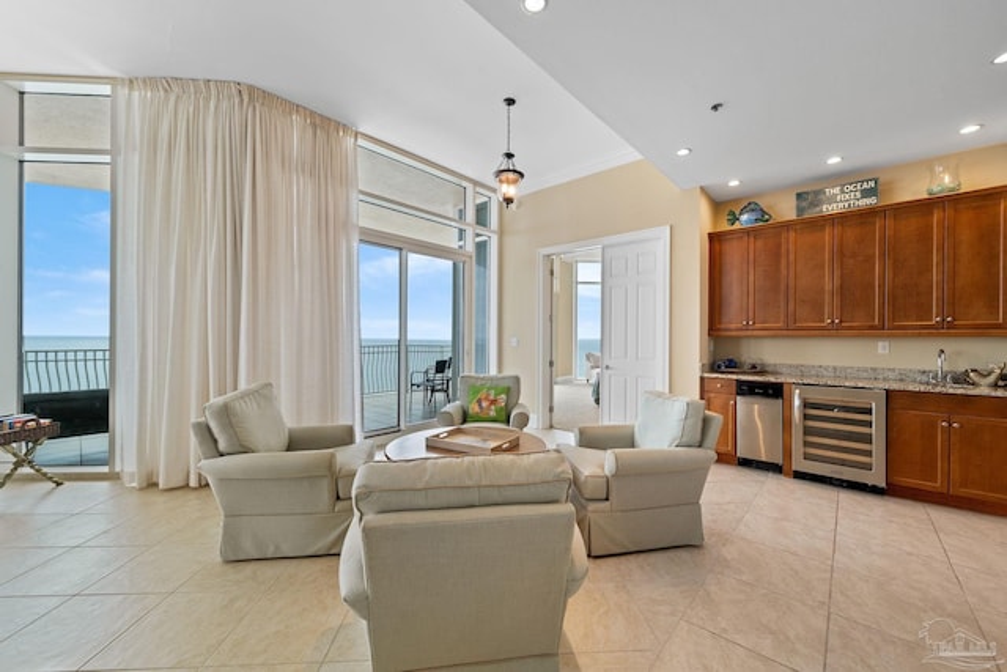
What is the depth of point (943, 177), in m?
3.386
